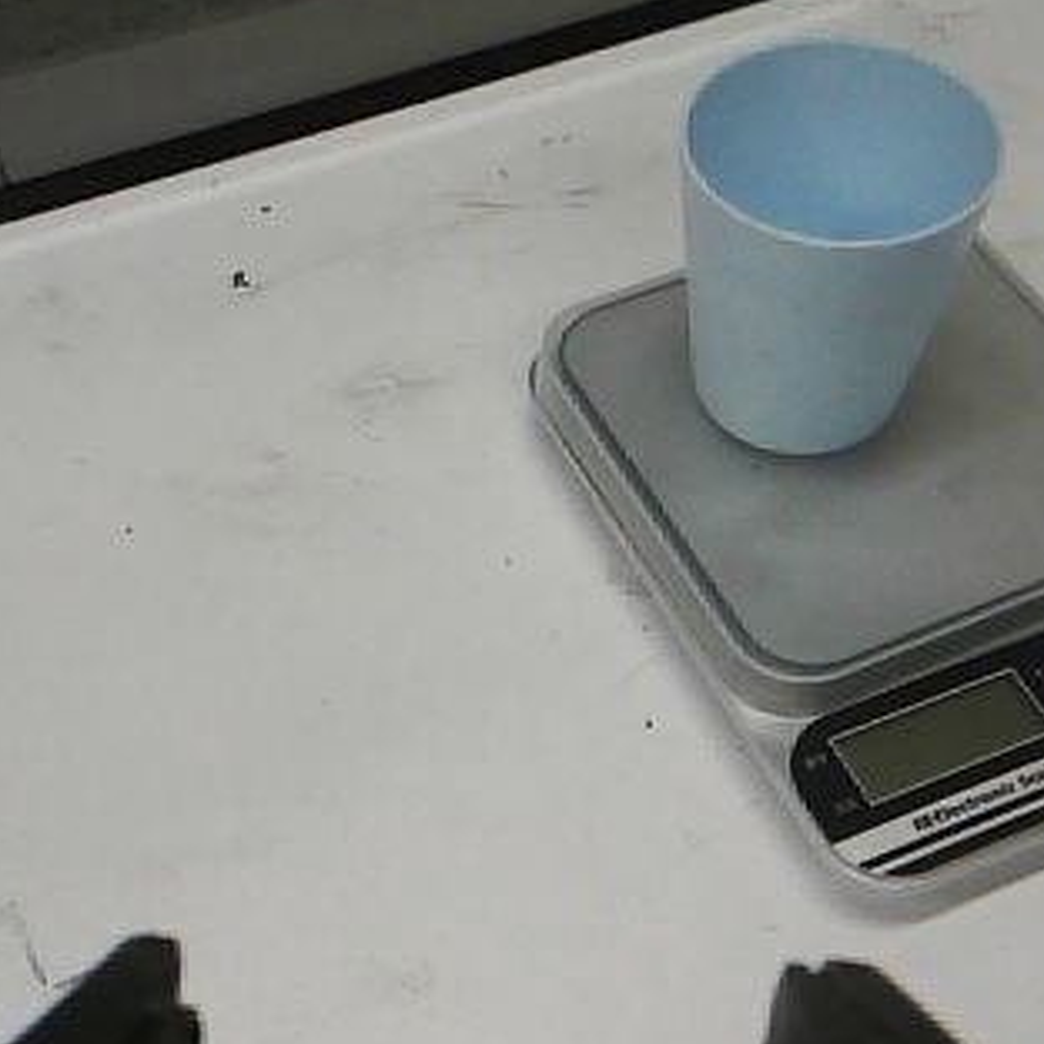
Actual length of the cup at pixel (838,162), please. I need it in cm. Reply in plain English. close to 9.9 centimeters
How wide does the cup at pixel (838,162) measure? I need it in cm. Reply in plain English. My estimate is 6.4 centimeters.
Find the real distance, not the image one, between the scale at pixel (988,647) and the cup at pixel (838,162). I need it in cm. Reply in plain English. Close to 13.1 centimeters.
